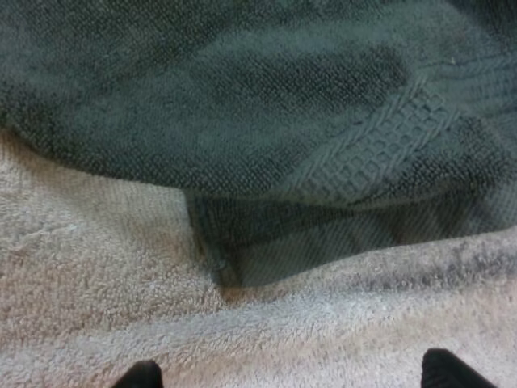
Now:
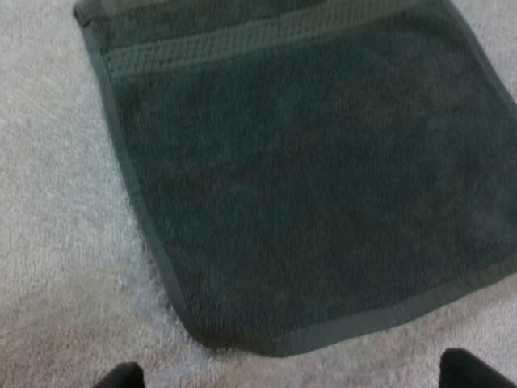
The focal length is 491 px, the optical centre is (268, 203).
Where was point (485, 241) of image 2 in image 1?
out of view
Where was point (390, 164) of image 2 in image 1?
out of view
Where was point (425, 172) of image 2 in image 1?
out of view
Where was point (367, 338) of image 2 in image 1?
out of view
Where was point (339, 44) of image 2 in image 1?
out of view
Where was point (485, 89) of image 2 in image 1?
out of view
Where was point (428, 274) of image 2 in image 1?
out of view
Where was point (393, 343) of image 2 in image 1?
out of view
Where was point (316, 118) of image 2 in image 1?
out of view
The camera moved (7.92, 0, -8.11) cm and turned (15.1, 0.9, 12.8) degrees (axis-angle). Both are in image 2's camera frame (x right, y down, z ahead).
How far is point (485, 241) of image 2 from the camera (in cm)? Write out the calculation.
Match in image 1: out of view, so can't triangulate
Estimated depth ≈ 32.7 cm
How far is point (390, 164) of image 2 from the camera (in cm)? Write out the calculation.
Match in image 1: out of view, so can't triangulate
Estimated depth ≈ 33.1 cm
